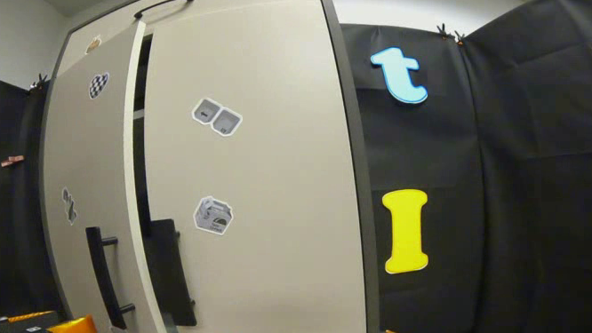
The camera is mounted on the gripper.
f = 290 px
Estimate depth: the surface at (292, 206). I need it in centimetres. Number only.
30.8

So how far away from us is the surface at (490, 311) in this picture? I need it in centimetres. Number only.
78.4

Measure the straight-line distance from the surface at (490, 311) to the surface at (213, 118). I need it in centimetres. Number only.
118.9

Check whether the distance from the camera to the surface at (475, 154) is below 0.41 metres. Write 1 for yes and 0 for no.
0

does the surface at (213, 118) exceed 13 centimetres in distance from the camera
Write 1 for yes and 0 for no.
1

